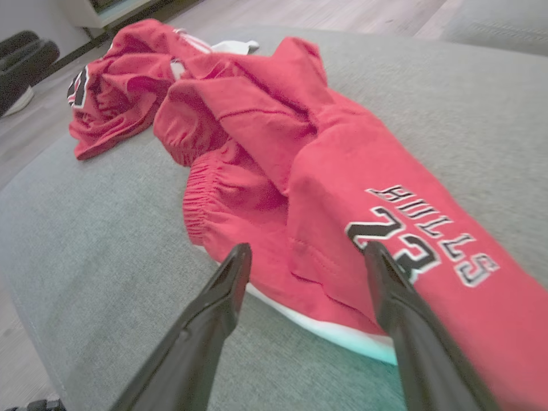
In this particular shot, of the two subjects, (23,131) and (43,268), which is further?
(23,131)

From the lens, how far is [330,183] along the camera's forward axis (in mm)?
138

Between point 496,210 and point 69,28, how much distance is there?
94.99 inches

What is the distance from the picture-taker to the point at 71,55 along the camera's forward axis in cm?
189.2

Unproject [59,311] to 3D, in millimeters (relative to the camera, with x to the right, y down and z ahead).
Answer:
(-172, 86, 233)

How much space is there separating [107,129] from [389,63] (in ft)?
1.016

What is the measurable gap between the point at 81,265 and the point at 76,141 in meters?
0.206

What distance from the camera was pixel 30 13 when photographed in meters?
1.683

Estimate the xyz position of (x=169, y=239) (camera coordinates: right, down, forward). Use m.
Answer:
(-0.080, 0.027, 0.223)

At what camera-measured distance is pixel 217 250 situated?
15.4cm

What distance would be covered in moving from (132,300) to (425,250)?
0.196 meters

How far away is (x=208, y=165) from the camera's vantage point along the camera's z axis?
178mm

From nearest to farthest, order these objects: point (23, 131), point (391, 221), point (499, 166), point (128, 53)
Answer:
point (391, 221) → point (499, 166) → point (128, 53) → point (23, 131)

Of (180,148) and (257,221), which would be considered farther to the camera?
(180,148)

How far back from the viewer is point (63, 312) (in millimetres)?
230

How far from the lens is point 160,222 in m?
0.236

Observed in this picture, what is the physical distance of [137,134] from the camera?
1.086 feet

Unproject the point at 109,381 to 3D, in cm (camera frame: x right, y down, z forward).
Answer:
(-10.6, 11.4, 18.1)

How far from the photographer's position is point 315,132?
6.99 inches

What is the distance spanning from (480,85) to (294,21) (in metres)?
1.420

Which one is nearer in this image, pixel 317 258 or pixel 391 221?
pixel 391 221

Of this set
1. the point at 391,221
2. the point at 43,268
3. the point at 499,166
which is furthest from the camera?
the point at 43,268

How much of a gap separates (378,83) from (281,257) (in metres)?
0.204
